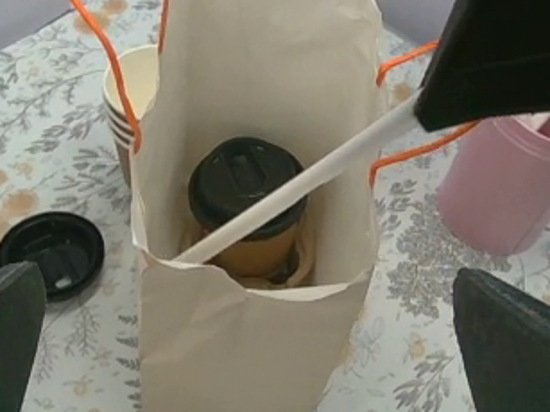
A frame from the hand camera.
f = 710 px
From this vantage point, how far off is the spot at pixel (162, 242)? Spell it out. forty-eight centimetres
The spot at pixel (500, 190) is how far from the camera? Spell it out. sixty-one centimetres
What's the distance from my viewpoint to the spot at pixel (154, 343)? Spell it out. thirty-nine centimetres
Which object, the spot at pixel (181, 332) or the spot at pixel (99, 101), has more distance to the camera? the spot at pixel (99, 101)
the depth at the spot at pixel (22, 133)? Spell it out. sixty-eight centimetres
